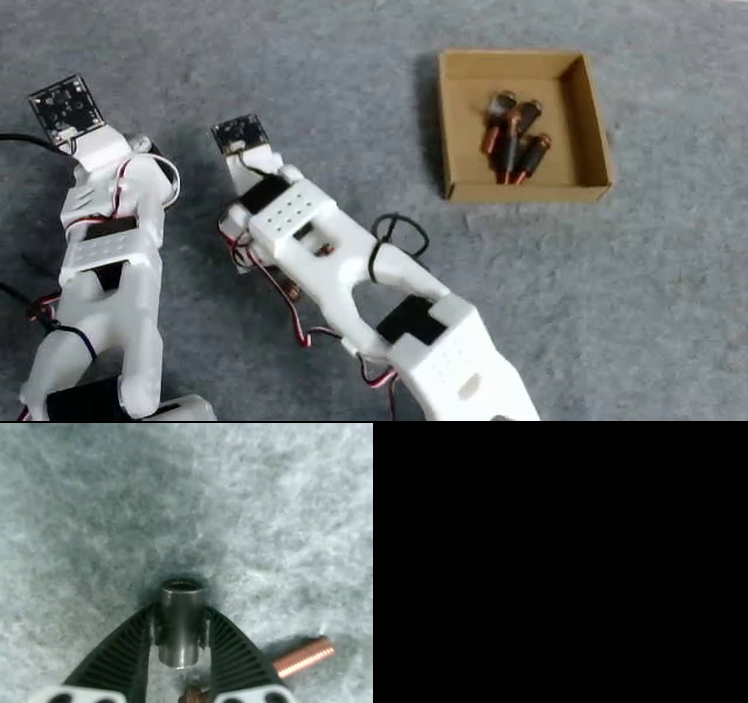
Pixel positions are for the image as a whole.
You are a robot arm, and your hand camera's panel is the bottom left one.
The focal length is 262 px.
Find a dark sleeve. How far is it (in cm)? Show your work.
Position in the image: (181, 627)
Endpoints: (180, 578), (180, 668)
Apparent size = 668 - 578 = 90 px
Physical size ≈ 3.8 cm
Distance from the camera = focal length · physical size / apparent size = 262 · 3.8 / 90 = 11.1 cm
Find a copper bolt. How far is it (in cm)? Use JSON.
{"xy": [303, 657], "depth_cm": 12.0}
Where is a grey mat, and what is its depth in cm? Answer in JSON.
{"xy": [88, 510], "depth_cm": 11.1}
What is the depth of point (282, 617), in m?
0.118
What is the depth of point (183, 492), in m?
0.106
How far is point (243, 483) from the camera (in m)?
0.104
